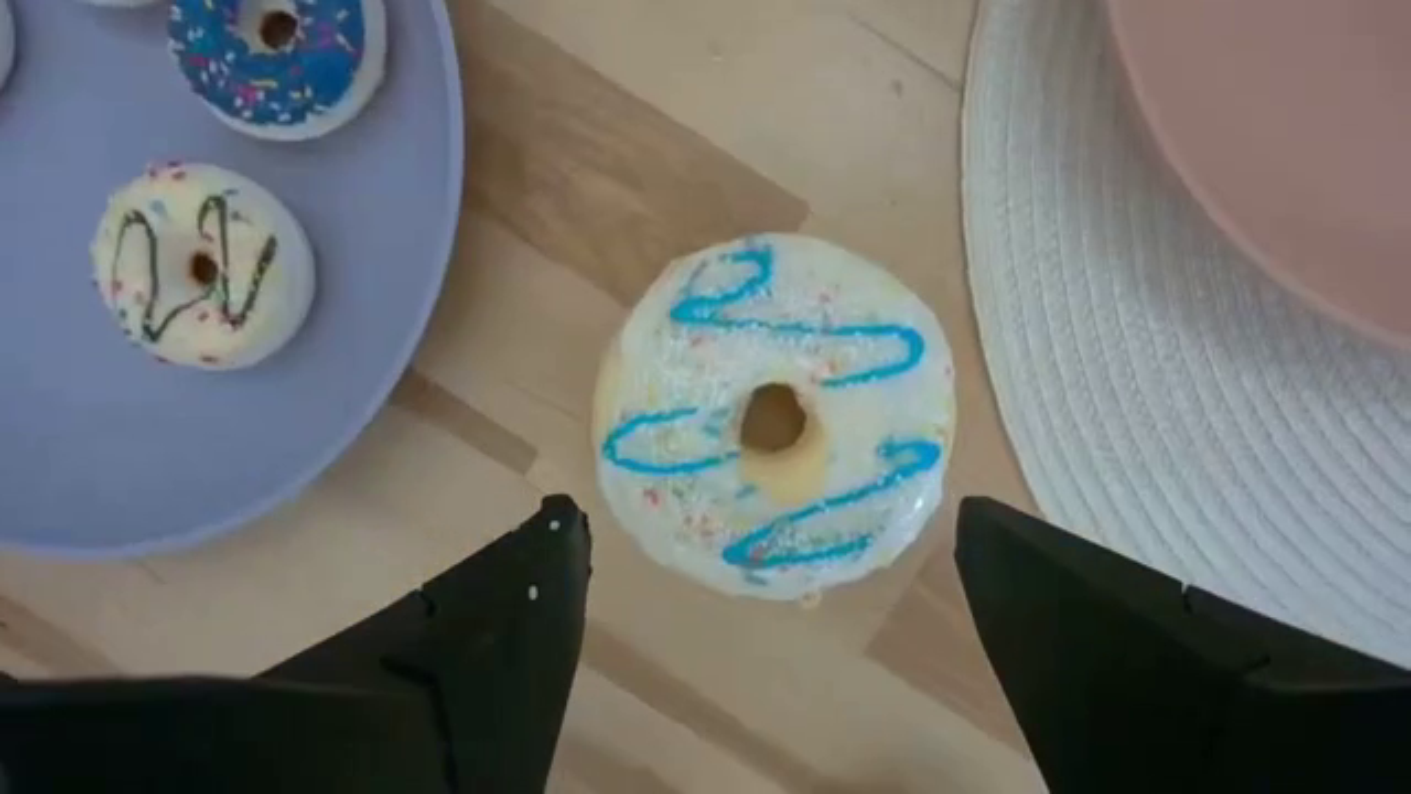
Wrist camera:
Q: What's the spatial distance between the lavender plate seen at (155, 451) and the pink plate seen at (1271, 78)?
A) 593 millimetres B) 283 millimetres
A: B
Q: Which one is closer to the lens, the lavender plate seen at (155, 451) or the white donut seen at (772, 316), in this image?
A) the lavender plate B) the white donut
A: B
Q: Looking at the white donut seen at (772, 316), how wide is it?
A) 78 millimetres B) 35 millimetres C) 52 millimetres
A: A
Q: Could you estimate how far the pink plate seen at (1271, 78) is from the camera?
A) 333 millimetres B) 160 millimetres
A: B
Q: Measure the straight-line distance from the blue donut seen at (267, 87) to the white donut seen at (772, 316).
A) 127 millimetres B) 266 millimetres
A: A
